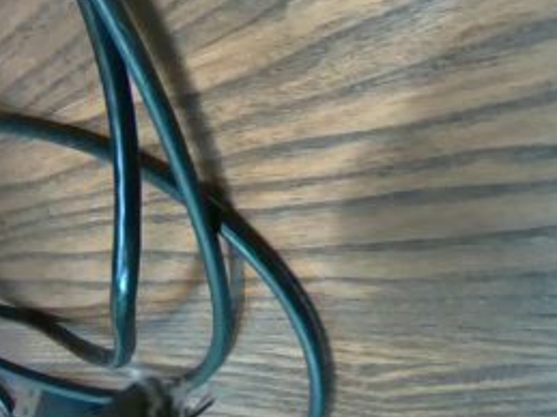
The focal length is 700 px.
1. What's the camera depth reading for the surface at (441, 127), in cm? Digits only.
10.3
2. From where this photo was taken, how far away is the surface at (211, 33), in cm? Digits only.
12.2
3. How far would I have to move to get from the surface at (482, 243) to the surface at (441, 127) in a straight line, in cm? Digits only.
2.1
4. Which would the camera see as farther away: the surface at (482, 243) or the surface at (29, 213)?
surface at (29, 213)
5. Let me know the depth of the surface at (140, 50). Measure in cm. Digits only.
13.0
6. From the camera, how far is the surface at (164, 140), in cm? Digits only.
13.8
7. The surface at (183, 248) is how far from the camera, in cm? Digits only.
16.5
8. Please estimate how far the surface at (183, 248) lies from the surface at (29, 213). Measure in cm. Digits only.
5.9
